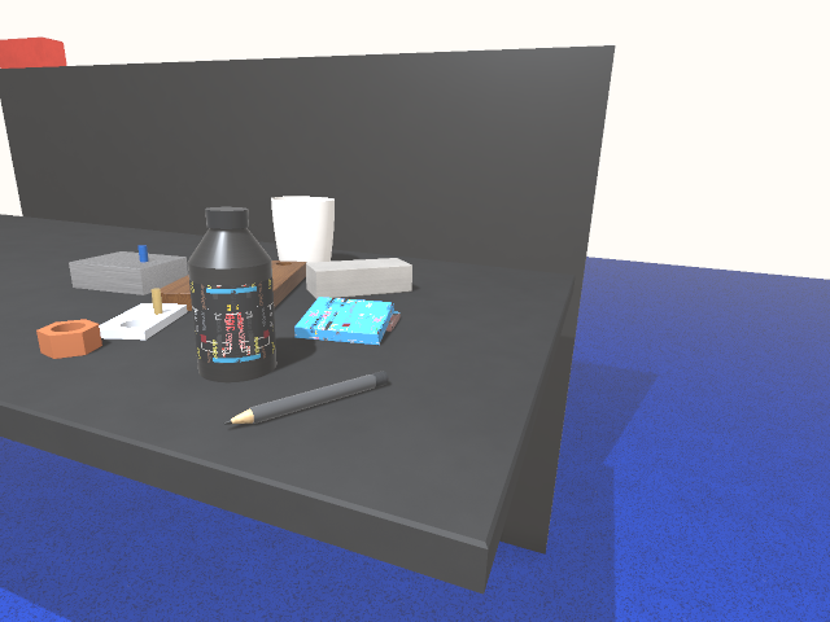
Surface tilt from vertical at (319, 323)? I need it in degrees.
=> Approximately 79 degrees
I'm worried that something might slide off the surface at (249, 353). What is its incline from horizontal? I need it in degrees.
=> Approximately 90 degrees
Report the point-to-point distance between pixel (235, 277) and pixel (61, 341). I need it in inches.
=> Approximately 7 in
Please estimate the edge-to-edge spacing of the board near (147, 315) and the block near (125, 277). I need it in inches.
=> Approximately 3 in
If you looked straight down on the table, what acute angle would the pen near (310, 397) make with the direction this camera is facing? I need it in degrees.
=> Approximately 51 degrees
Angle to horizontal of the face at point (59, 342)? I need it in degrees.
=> Approximately 89 degrees
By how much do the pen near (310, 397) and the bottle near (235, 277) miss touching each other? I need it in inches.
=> Approximately 2 in
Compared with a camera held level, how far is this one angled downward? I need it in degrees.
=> Approximately 17 degrees
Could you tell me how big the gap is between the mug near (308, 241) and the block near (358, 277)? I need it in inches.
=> Approximately 4 in
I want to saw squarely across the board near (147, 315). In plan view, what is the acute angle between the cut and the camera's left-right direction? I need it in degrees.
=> Approximately 0 degrees
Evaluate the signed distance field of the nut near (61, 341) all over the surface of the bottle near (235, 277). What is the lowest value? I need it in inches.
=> Approximately 4 in
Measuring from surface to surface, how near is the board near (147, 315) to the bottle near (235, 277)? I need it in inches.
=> Approximately 3 in
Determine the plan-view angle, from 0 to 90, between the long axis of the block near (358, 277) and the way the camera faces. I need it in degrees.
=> Approximately 64 degrees
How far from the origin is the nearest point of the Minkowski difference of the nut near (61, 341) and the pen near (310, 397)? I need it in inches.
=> Approximately 8 in
